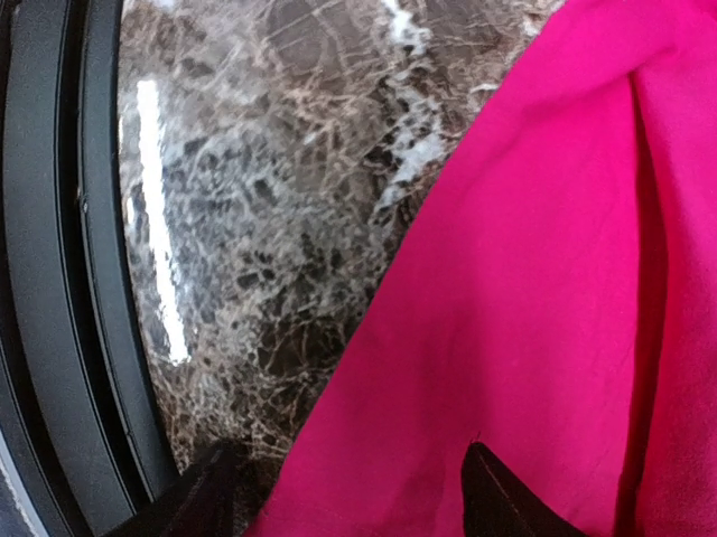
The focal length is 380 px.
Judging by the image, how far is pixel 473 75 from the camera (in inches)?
4.18

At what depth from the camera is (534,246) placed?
109mm

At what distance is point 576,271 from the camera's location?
0.372ft

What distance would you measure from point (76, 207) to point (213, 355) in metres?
0.06

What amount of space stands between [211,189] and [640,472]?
20.1cm

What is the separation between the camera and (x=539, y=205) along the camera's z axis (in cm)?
11.0

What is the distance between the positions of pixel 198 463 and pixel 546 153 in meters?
0.14

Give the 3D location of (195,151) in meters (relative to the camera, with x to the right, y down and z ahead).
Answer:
(-0.039, -0.030, 0.090)

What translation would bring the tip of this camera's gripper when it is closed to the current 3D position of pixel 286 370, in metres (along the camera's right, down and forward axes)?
(-0.017, -0.025, 0.004)

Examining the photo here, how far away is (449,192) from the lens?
0.10m

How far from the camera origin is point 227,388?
95 millimetres

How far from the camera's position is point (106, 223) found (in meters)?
0.09

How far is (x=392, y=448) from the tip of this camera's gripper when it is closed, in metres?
0.01

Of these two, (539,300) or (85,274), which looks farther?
(539,300)

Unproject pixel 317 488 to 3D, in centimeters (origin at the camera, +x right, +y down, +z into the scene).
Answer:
(-0.9, 6.3, 9.7)

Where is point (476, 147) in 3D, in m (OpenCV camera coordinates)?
(0.038, -0.036, 0.106)

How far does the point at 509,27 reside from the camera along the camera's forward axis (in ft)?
0.36

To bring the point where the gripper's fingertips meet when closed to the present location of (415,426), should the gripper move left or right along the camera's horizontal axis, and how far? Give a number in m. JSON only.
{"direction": "right", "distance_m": 0.019}

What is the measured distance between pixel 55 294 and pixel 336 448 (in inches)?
3.49

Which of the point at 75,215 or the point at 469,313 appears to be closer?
the point at 75,215

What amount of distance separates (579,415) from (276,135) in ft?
0.45

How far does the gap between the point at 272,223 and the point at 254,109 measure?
0.102ft

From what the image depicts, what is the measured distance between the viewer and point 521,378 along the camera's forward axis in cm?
10.9

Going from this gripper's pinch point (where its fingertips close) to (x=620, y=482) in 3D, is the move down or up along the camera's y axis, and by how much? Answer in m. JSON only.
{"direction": "down", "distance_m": 0.044}
